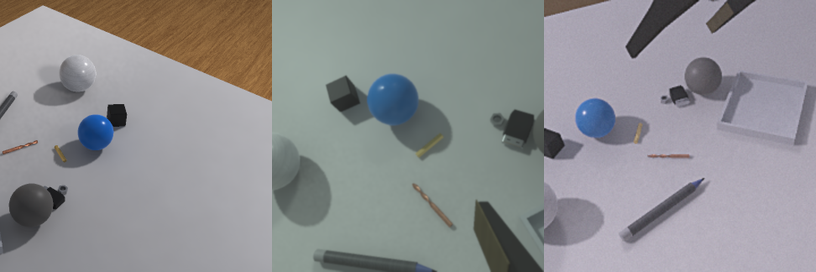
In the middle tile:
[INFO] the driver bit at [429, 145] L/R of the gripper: right
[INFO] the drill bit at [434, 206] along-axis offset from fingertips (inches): 7.0
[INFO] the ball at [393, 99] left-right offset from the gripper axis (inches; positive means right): 0.6
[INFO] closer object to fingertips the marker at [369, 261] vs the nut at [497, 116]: marker
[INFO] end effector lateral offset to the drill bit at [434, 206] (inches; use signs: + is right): 2.3
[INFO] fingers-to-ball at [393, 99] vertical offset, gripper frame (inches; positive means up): 0.6
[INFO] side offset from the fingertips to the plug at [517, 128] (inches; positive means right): 5.6
